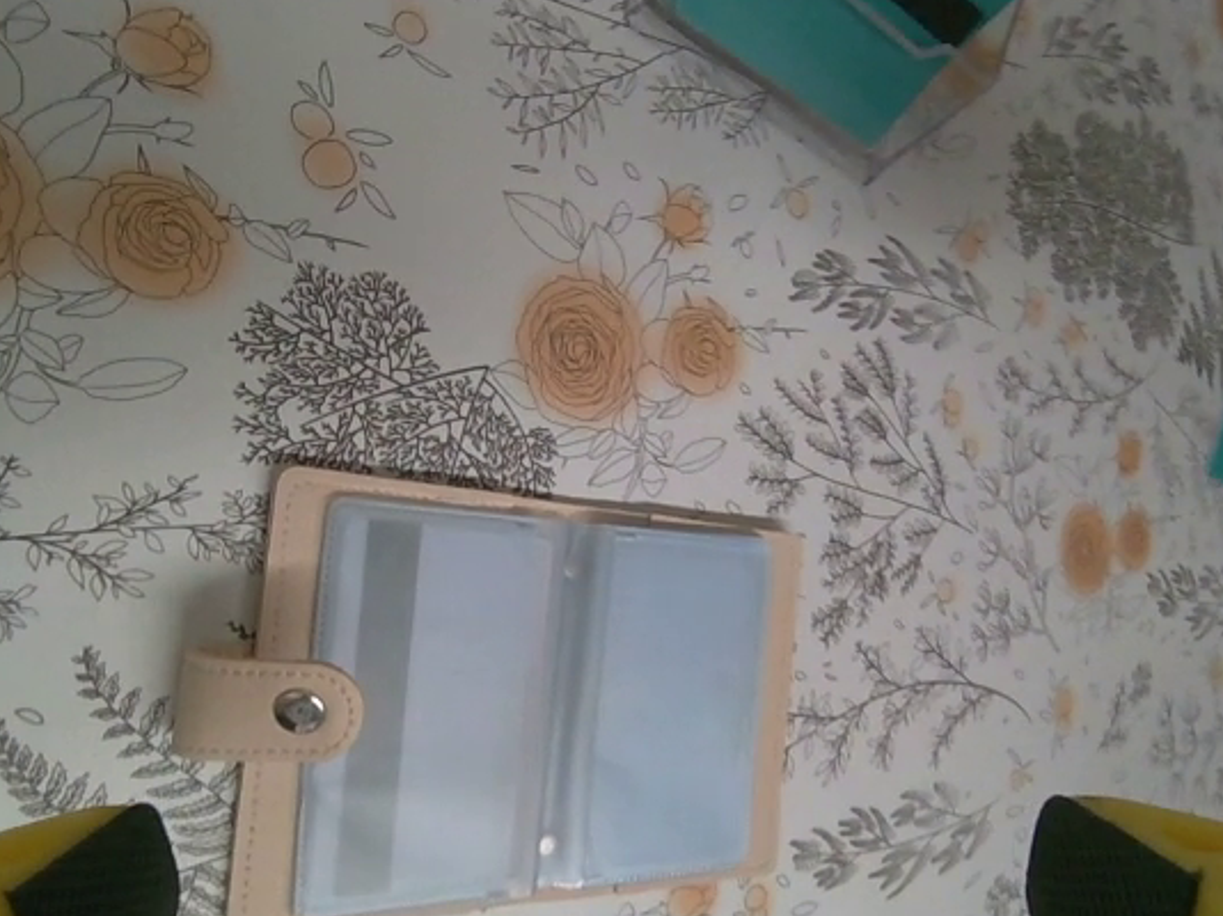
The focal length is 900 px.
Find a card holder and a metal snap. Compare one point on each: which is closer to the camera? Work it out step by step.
Card holder: pixel (562, 674), depth ≈ 22.7 cm
Metal snap: pixel (296, 708), depth ≈ 17.6 cm
Comparison: 17.6 < 22.7
Closer: metal snap
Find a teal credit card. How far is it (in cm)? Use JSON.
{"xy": [786, 21], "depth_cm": 25.3}
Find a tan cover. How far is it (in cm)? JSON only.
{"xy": [221, 731], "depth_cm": 17.4}
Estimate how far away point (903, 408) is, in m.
0.314
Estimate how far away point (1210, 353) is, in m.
0.439
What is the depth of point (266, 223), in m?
0.198
